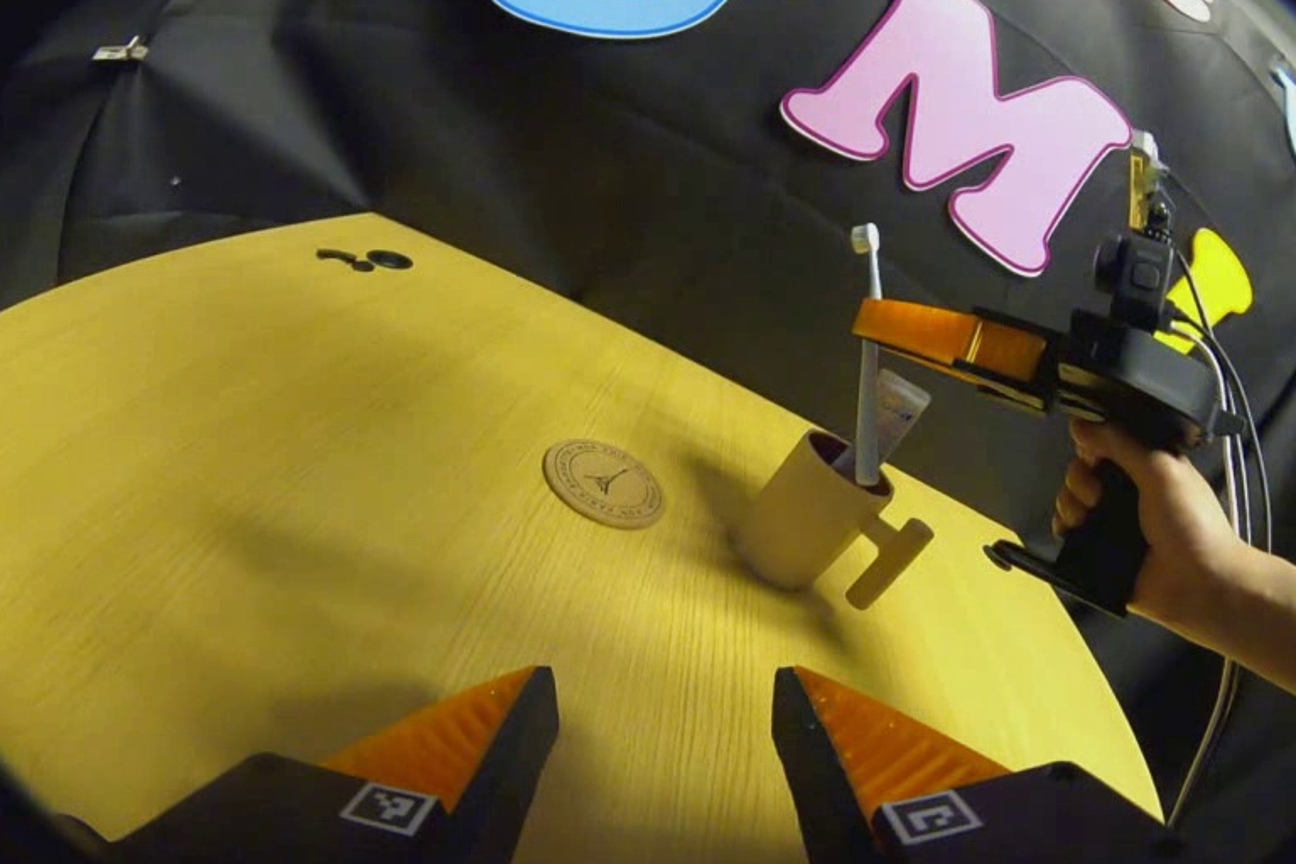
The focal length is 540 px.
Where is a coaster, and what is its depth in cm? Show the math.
Location: (604, 486)
Opposite edges: (545, 454), (661, 512)
Size in the image = sqrt((661 - 545)**2 + (512 - 454)**2) = 130 px
True size ~ 9.2 cm
Depth = focal length * true size / size in the image = 540 * 9.2 / 130 = 38.2 cm
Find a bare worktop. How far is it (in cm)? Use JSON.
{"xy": [240, 491], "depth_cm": 19.7}
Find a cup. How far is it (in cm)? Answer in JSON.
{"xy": [810, 534], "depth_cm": 34.0}
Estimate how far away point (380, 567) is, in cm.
21.6
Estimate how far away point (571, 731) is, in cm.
19.2
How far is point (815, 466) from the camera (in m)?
0.332
